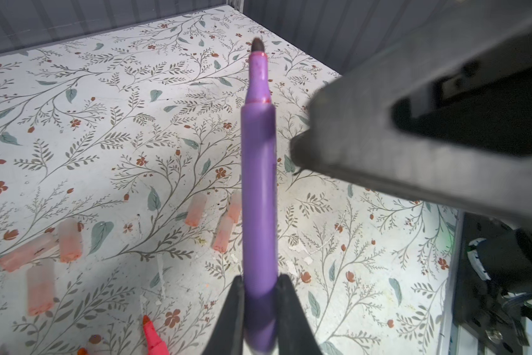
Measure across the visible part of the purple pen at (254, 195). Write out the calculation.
Physical size ~ 1.4 cm
Edge pixels: (242, 196), (276, 195)
Size in pixels = sqrt((276 - 242)**2 + (196 - 195)**2) = 34 px
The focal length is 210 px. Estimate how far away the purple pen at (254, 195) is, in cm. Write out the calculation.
Depth = focal length * physical size / size in pixels = 210 * 1.4 / 34 = 8.6 cm
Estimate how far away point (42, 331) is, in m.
0.179
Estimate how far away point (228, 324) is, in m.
0.065
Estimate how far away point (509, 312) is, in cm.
25.8
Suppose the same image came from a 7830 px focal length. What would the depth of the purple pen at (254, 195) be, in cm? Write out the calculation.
Depth = focal length * physical size / size in pixels = 7830 * 1.4 / 34 = 322.4 cm
